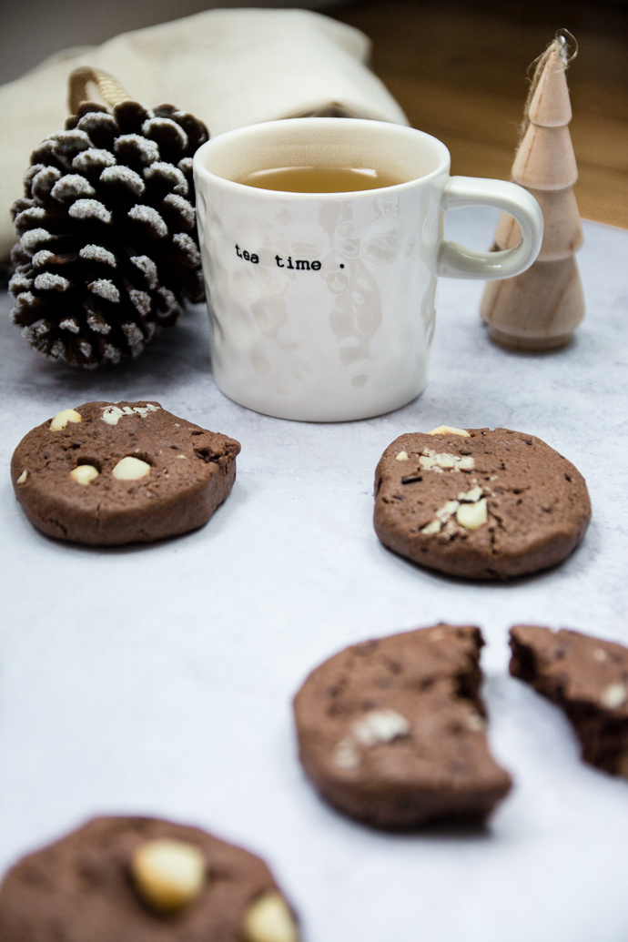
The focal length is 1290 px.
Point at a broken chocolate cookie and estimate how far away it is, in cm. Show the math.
Pixel: (401, 730)
Endpoints: (328, 661), (488, 813)
Size in the image = sqrt((488 - 328)^2 + (813 - 661)^2) = 221 px
True size ≈ 5.5 cm
Depth = focal length * true size / size in the image = 1290 * 5.5 / 221 = 32.1 cm
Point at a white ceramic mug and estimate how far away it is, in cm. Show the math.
Pixel: (335, 265)
Endpoints: (217, 378), (448, 157)
Size in the image = sqrt((448 - 217)^2 + (378 - 157)^2) = 320 px
True size ≈ 10.6 cm
Depth = focal length * true size / size in the image = 1290 * 10.6 / 320 = 42.7 cm
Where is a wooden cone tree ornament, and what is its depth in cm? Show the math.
Pixel: (551, 185)
Endpoints: (531, 349), (559, 35)
Size in the image = sqrt((559 - 531)^2 + (349 - 35)^2) = 315 px
True size ≈ 11.3 cm
Depth = focal length * true size / size in the image = 1290 * 11.3 / 315 = 46.3 cm
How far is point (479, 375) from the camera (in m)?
0.473
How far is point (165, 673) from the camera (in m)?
0.348
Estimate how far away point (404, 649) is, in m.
0.338
